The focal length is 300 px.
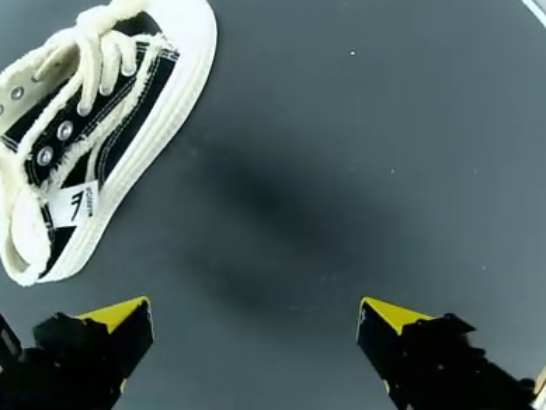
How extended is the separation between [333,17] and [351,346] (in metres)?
0.266

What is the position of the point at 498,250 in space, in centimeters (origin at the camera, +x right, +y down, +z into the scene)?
(20.6, 4.4, 20.8)

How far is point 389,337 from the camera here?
0.081 meters

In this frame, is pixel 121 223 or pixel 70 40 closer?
pixel 70 40

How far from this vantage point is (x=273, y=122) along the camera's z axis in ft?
0.679

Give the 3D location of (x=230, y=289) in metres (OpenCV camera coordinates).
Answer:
(-0.030, 0.062, 0.208)

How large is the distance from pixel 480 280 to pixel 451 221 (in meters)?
0.067

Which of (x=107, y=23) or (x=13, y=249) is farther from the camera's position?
(x=13, y=249)

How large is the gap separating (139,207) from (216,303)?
0.306 feet

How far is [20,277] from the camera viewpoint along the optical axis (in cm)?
16.1

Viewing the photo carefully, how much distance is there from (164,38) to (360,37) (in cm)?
15.4

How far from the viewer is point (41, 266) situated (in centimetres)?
16.2

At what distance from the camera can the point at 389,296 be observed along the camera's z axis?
0.208 m

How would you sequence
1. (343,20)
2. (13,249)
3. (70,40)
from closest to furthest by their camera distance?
(70,40) < (13,249) < (343,20)

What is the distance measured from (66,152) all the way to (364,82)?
212mm

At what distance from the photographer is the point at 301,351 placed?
208 millimetres

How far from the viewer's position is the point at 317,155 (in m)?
0.207

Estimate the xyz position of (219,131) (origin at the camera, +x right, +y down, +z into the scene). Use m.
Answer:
(-0.038, -0.053, 0.207)

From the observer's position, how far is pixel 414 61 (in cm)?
20.7

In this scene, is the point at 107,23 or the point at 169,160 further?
the point at 169,160

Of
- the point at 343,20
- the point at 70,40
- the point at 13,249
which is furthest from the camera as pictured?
the point at 343,20

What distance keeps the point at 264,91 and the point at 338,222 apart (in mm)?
109

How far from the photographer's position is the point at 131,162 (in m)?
0.180
